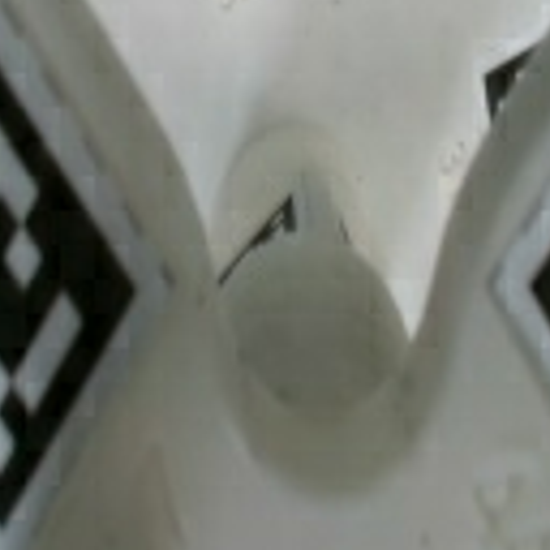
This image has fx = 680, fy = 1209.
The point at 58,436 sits 2.6 inches from the camera.
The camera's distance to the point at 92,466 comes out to 2.6 inches.
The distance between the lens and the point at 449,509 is 2.7 inches.
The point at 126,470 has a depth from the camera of 2.6 inches.
